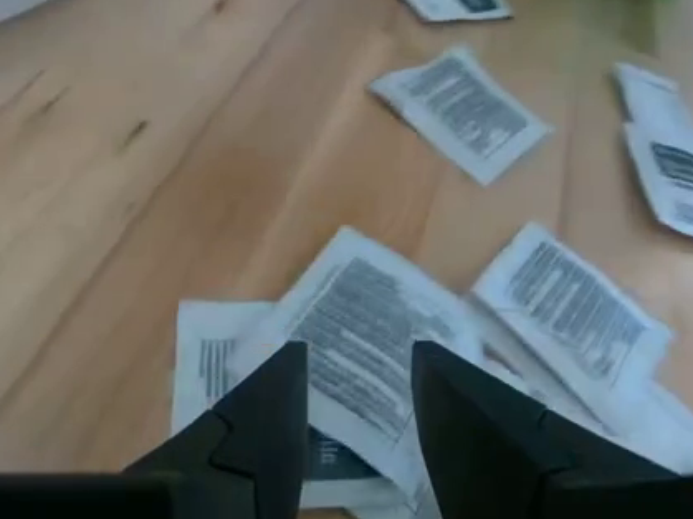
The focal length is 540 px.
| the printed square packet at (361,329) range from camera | 0.149 m |
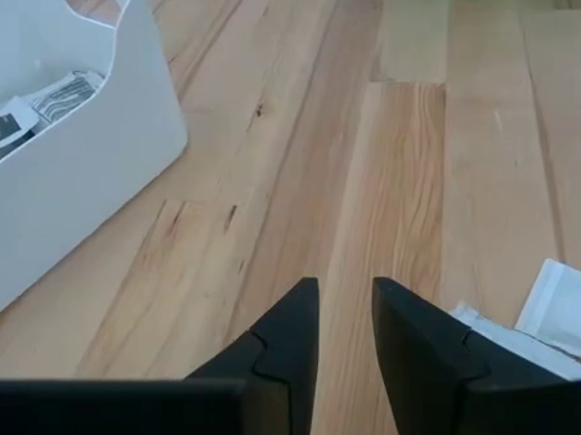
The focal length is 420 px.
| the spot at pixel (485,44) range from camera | 0.249 m |
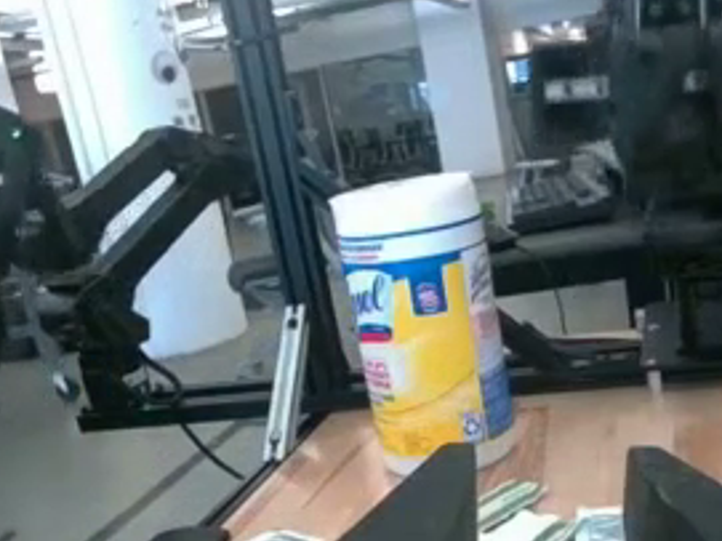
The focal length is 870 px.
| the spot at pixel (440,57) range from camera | 5.293 m |
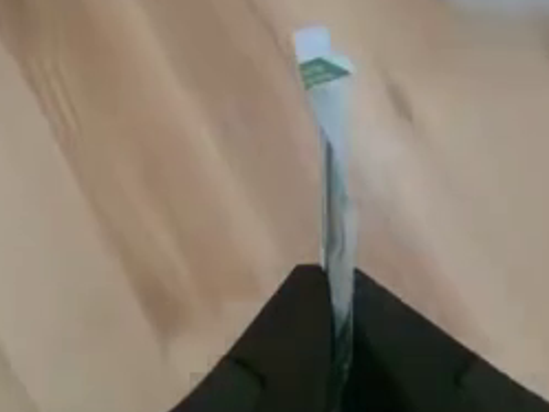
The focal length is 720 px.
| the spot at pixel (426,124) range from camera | 0.232 m |
